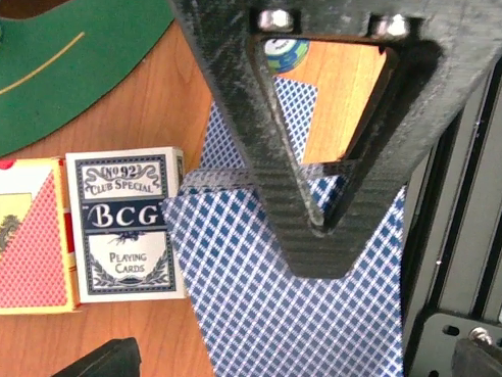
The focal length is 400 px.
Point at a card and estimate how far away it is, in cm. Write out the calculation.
Location: (128, 263)
Edge pixels: (124, 150), (133, 300)
Size in the image = sqrt((133 - 124)^2 + (300 - 150)^2) = 150 px
Real size ≈ 8.8 cm
Depth = focal length * real size / size in the image = 400 * 8.8 / 150 = 23.5 cm
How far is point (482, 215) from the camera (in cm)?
24.9
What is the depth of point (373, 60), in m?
0.240
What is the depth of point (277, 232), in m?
0.101
